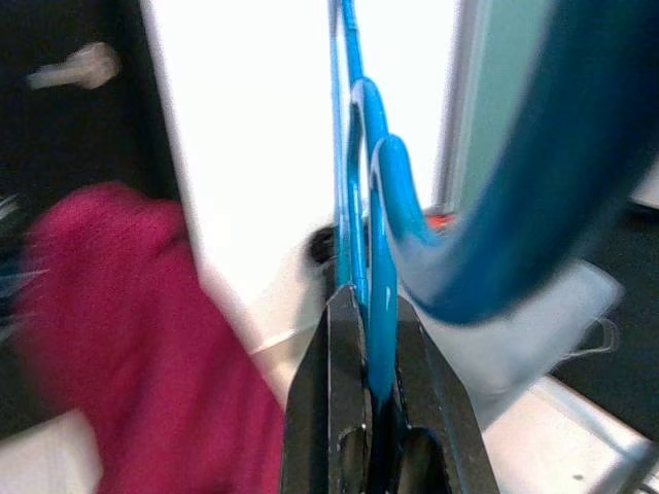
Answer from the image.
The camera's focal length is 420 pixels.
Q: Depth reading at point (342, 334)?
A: 8 centimetres
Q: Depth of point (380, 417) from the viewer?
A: 7 centimetres
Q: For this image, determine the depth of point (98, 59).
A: 74 centimetres
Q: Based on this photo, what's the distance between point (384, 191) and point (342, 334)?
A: 3 centimetres
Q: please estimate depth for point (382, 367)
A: 7 centimetres
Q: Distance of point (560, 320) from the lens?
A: 87 centimetres
